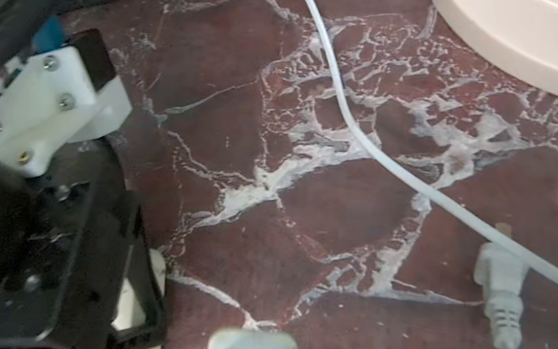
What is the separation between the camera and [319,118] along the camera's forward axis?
267 millimetres

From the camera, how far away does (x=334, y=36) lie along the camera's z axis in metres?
0.281

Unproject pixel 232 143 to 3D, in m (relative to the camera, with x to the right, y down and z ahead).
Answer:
(-0.029, -0.018, 0.272)

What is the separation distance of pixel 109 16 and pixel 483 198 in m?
0.264

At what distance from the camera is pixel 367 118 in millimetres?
262

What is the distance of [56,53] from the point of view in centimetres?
19.1

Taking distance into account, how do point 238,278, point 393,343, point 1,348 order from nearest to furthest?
point 1,348
point 393,343
point 238,278

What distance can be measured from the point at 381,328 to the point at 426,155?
86mm

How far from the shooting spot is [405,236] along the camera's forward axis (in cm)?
24.0

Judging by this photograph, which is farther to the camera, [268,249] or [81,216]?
[268,249]

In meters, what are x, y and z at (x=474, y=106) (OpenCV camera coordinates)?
(0.104, -0.035, 0.254)

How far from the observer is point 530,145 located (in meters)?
0.243

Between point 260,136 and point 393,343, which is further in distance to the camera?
point 260,136

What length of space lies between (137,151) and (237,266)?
0.094 metres

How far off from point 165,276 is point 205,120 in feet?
0.291

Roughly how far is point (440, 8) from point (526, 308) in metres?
0.155

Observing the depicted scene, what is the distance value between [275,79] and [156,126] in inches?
3.11

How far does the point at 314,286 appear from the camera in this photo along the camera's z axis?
240mm

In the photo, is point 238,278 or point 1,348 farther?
point 238,278

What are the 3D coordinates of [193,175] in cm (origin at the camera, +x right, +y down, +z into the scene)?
(-5.1, 0.0, 27.0)

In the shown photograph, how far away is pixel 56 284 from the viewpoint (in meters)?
0.144

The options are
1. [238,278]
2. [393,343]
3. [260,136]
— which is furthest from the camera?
[260,136]

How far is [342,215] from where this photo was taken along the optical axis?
0.248 meters
